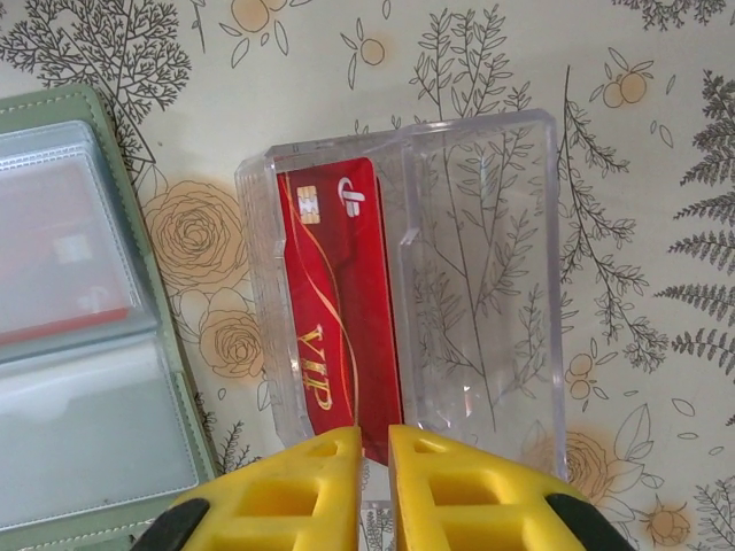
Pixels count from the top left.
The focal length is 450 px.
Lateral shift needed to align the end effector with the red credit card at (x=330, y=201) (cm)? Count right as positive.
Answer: -1.2
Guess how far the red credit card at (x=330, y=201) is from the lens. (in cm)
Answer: 12.4
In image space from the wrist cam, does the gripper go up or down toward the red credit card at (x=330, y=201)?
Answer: up
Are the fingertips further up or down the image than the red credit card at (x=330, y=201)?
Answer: down
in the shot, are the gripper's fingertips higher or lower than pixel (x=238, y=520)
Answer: higher
